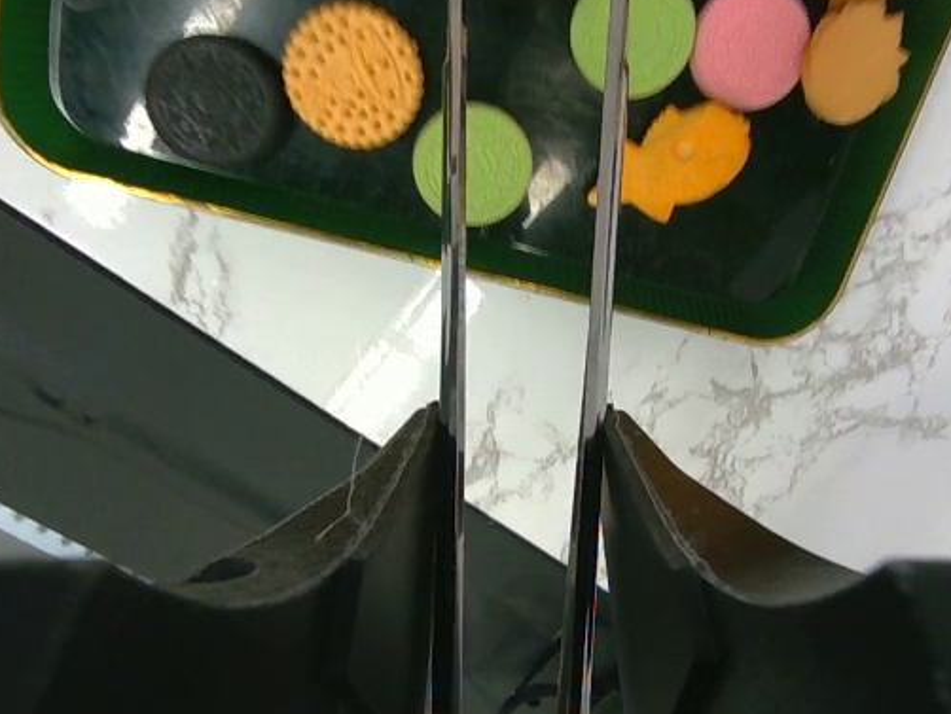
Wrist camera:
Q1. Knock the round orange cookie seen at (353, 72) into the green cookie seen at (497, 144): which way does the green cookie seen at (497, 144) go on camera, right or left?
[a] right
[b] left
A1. a

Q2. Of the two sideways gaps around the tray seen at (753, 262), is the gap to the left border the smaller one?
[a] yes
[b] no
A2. b

